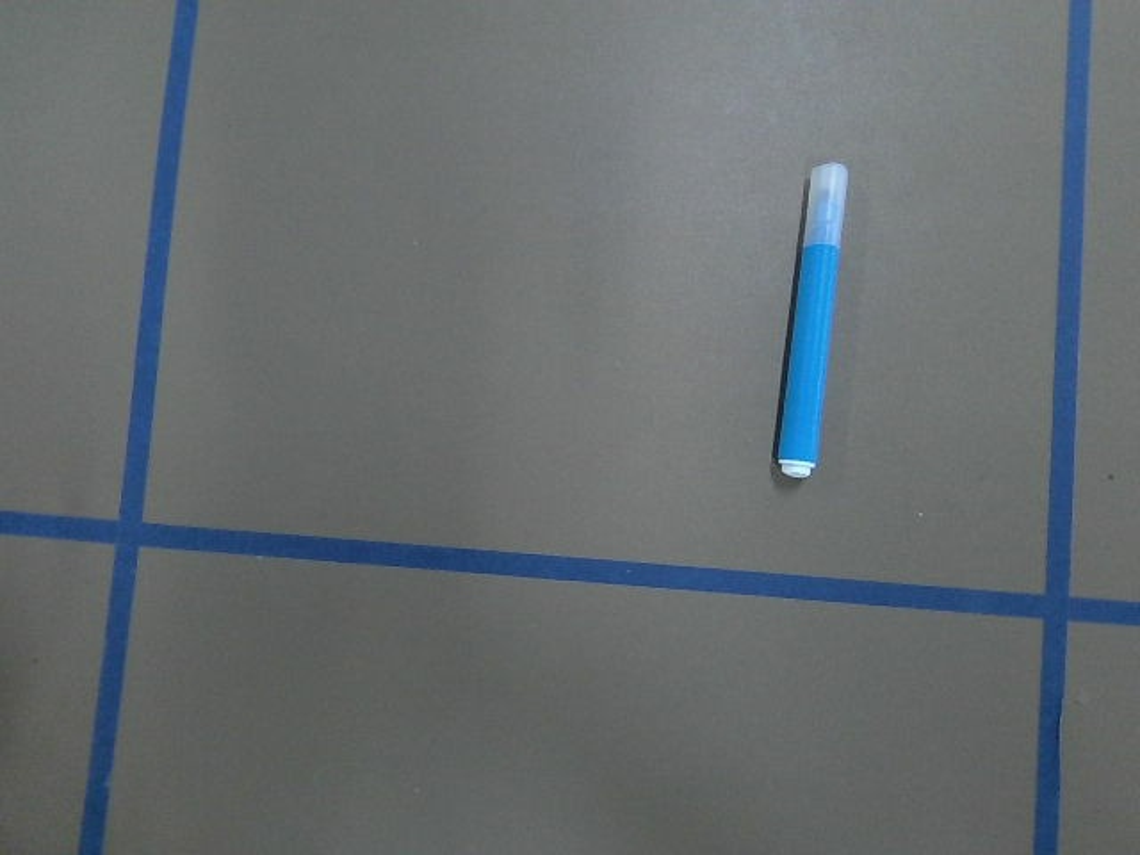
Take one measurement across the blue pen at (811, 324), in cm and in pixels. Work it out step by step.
True size ≈ 13.4 cm
Opposite edges: (795, 476), (830, 162)
Size in the image = √((830 − 795)² + (476 − 162)²) = 316 px
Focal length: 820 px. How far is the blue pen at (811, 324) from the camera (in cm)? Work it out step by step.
Distance = focal length × true size / size in the image = 820 × 13.4 / 316 = 34.8 cm
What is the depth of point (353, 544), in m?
0.350
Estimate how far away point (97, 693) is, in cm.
34.5
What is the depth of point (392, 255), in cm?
35.9
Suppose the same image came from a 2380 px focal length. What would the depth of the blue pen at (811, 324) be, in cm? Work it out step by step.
Distance = focal length × true size / size in the image = 2380 × 13.4 / 316 = 100.9 cm
